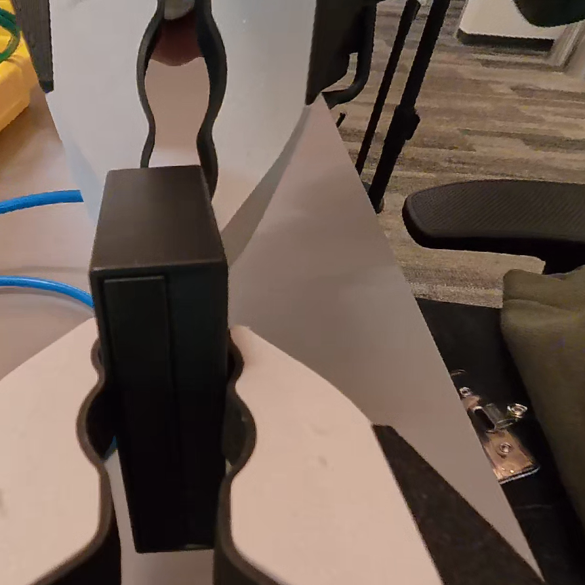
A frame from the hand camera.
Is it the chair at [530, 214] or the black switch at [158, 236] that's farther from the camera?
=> chair
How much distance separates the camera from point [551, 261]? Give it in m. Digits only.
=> 0.483
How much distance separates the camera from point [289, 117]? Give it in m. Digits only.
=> 0.147
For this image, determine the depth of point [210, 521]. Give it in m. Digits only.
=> 0.120
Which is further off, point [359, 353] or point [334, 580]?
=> point [359, 353]
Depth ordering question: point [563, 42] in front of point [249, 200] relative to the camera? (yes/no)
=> No
